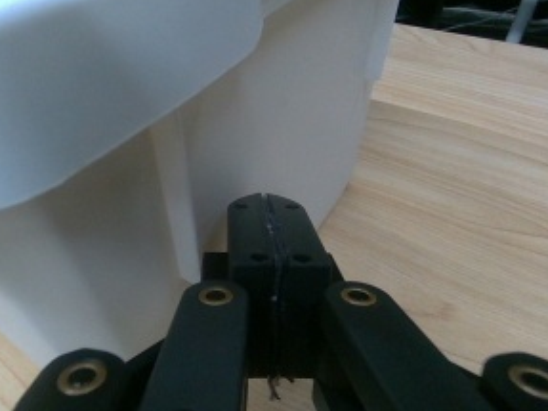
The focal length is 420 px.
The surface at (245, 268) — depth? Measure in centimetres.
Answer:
Maybe 7.7 centimetres.
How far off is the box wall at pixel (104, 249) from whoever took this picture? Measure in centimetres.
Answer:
About 7.4 centimetres.
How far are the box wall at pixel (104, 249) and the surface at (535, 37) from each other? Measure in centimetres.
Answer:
My estimate is 191.2 centimetres.
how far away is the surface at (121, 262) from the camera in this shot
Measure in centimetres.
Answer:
Its depth is about 8.0 centimetres.
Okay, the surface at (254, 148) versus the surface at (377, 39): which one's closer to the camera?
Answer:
The surface at (254, 148) is closest.
